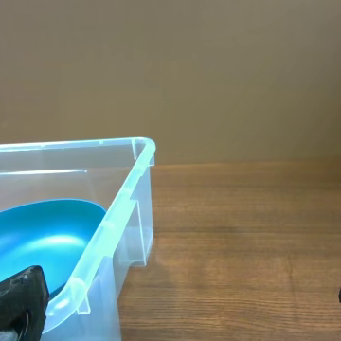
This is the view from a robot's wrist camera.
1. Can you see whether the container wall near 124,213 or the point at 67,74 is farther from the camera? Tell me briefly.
Farther: the point at 67,74
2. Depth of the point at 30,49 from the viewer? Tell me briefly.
About 580mm from the camera.
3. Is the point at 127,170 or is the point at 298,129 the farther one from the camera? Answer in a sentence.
The point at 298,129 is more distant.
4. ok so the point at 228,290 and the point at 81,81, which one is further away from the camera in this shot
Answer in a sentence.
It's the point at 81,81.
